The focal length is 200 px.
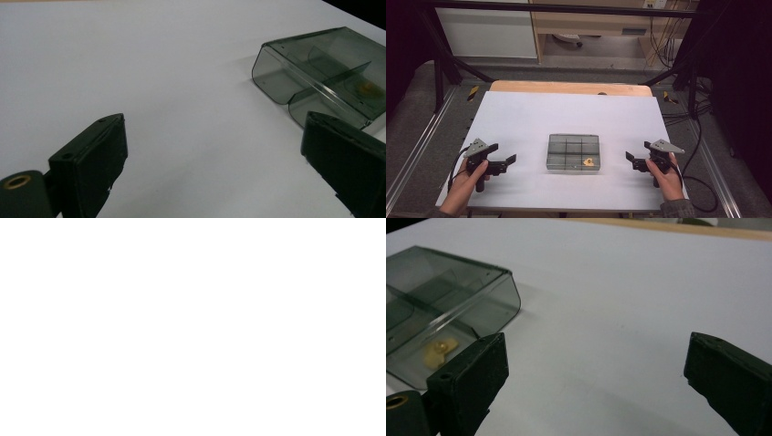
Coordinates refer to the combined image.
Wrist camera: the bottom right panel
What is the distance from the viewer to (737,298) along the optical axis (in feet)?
0.66

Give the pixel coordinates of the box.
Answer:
(441, 309)

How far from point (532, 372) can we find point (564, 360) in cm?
2.8

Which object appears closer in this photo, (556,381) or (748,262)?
(556,381)

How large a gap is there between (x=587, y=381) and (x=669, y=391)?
6.0 centimetres

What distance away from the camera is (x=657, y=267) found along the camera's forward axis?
25.7cm

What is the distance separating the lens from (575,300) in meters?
0.23

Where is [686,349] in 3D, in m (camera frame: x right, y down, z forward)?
(0.091, 0.019, 0.165)

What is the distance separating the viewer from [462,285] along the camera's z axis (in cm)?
26.9

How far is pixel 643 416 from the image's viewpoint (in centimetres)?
13.2

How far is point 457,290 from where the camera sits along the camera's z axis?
0.26 metres

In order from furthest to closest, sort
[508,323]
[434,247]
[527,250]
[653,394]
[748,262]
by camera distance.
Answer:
[434,247] > [527,250] > [748,262] > [508,323] > [653,394]

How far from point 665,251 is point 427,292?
1.074 feet

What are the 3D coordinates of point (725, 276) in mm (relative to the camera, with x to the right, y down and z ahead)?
(171, -59, 228)

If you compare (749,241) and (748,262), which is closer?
(748,262)

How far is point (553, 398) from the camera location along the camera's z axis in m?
0.15

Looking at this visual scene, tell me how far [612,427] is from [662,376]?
5.5 centimetres

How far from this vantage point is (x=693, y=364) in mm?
84
